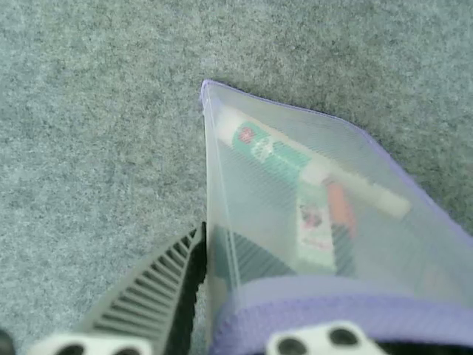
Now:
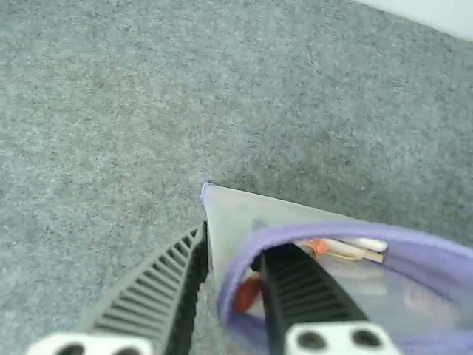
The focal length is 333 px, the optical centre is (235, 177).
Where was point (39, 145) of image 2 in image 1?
[21, 23]
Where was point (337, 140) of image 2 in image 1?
[383, 13]
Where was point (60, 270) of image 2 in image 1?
[65, 167]
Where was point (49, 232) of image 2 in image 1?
[48, 126]
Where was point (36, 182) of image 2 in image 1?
[24, 68]
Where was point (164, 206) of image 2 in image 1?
[173, 97]
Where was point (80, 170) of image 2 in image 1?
[72, 53]
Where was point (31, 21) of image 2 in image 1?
out of view
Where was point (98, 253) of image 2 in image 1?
[104, 149]
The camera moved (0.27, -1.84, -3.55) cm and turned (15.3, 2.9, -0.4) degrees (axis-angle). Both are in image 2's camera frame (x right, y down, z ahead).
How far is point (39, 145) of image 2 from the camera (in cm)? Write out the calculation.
In image 1: (21, 23)
Lens distortion: small
With the camera's turn undone = (21, 23) rotated by (-15.3, -2.9, 0.4) degrees = (16, 117)
Shift in y = 117 − 145 = -28 px
Pixels from centre = 117 − 177 = -60 px
Depth = (focal length × move down − pixels from centre × move ahead) ÷ shift = (333 × (-1.84) − (-60) × (-3.55)) ÷ (-28) = (-612.72 − 213) ÷ (-28) = -825.72 ÷ (-28) = 29.5 cm
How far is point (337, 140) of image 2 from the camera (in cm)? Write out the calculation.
In image 1: (383, 13)
Lens distortion: small
With the camera's turn undone = (383, 13) rotated by (-15.3, -2.9, 0.4) degrees = (352, 116)
Shift in y = 116 − 140 = -24 px
Pixels from centre = 116 − 177 = -61 px
Depth = (focal length × move down − pixels from centre × move ahead) ÷ shift = (333 × (-1.84) − (-61) × (-3.55)) ÷ (-24) = (-612.72 − 216.55) ÷ (-24) = -829.27 ÷ (-24) = 34.6 cm
